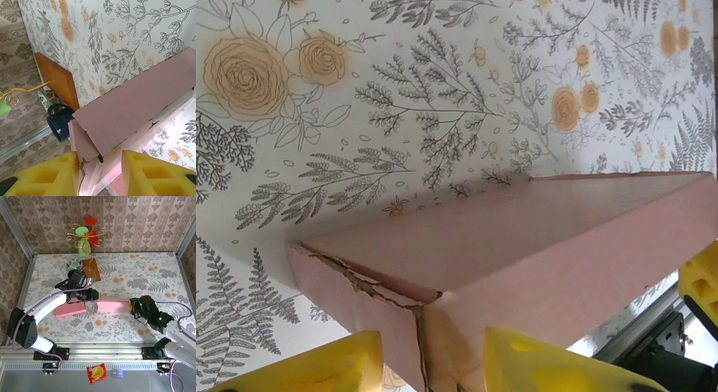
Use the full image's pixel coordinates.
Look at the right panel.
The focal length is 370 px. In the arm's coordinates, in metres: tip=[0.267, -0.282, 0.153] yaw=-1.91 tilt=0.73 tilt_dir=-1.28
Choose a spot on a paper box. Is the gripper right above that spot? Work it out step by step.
Paper box: at (547, 239)
Spot straight below the gripper: (402, 329)
Gap right in the picture ≈ 0.058 m
Gap up in the picture ≈ 0.022 m
Picture right, in the arm's axes = (cos(yaw), sin(yaw)) = (cos(-1.91), sin(-1.91)) = (-0.333, -0.943)
Picture up, in the arm's axes = (-sin(yaw), cos(yaw)) = (0.943, -0.333)
Move = gap right · picture right + gap up · picture up = 0.058 · (-0.333, -0.943) + 0.022 · (0.943, -0.333) = (0.001, -0.062) m
Target = tip + move = (0.267, -0.282) + (0.001, -0.062) = (0.268, -0.344) m
Length of the move = √(0.001² + (-0.062)²) = 0.062 m
Lined up (within 0.02 m)? 0.062 ≥ 0.02, so no
